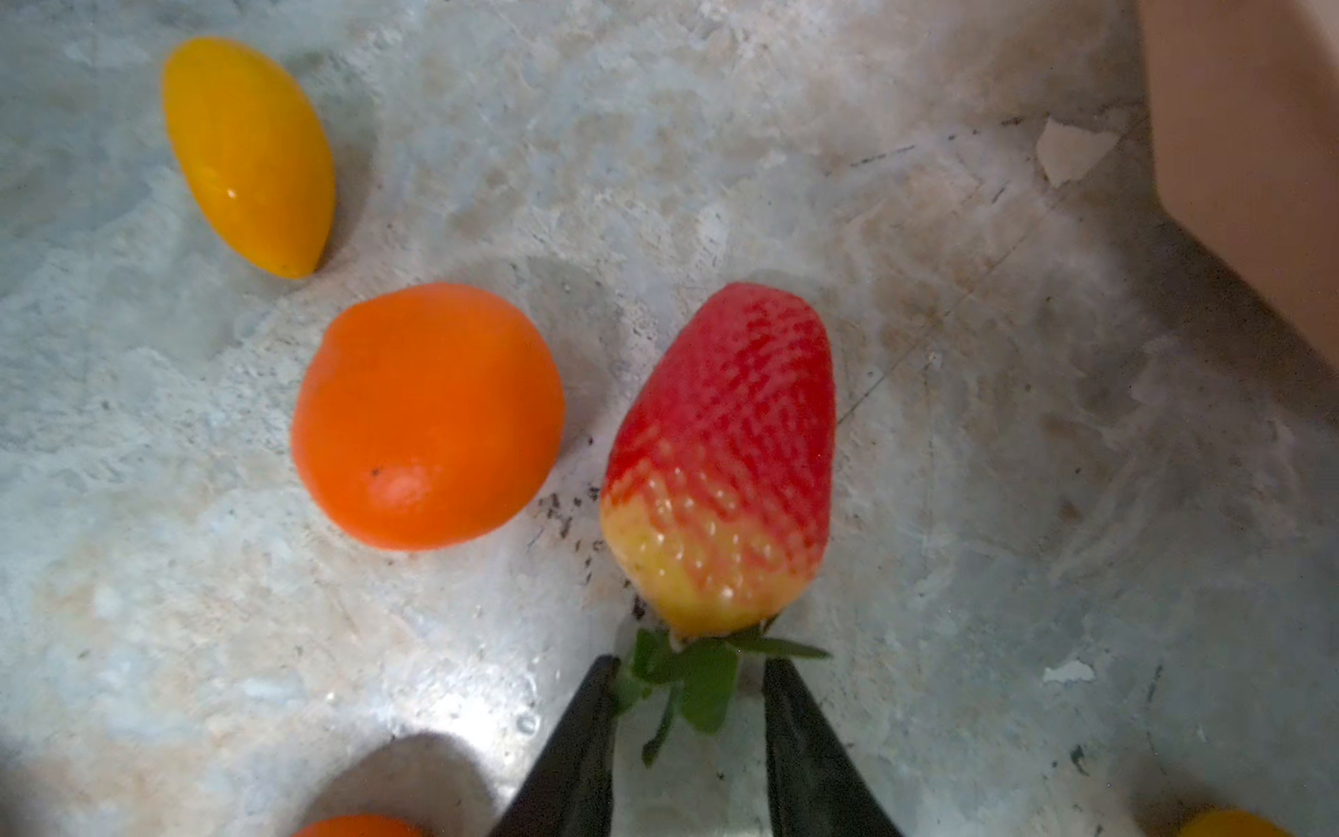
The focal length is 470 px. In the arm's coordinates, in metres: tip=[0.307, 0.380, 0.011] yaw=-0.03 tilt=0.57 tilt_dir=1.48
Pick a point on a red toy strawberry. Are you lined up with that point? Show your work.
Red toy strawberry: at (724, 464)
Spot straight below the gripper: (683, 674)
Error right in the image ~ 0.005 m
Error up in the image ~ 0.041 m
Image right, in the arm's axes = (cos(yaw), sin(yaw)) = (cos(-0.03), sin(-0.03)) = (1.000, -0.030)
Image up, in the arm's axes = (-sin(yaw), cos(yaw)) = (0.030, 1.000)
Move = error right * image right + error up * image up = 0.005 * (1.000, -0.030) + 0.041 * (0.030, 1.000) = (0.006, 0.041) m
New position = tip + move = (0.307, 0.380) + (0.006, 0.041) = (0.313, 0.421) m
Distance to move = sqrt(0.006**2 + 0.041**2) = 0.041 m
Lined up (within 0.02 m)? 0.041 >= 0.02, so no
